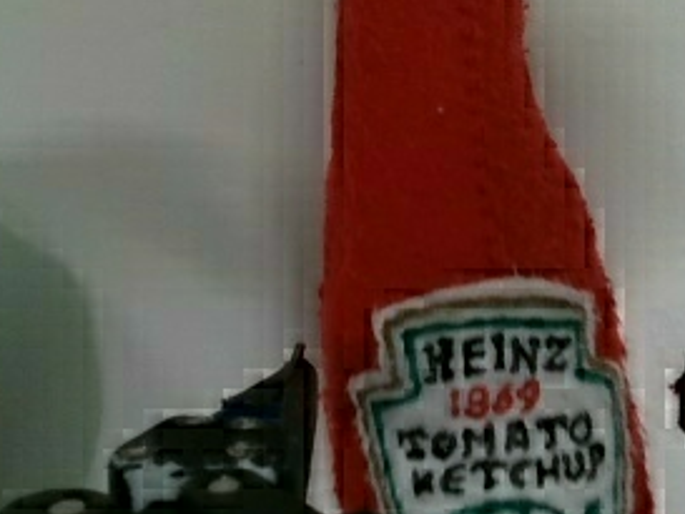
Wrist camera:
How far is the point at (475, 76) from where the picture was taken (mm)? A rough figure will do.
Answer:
165 millimetres
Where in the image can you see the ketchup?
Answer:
(452, 184)
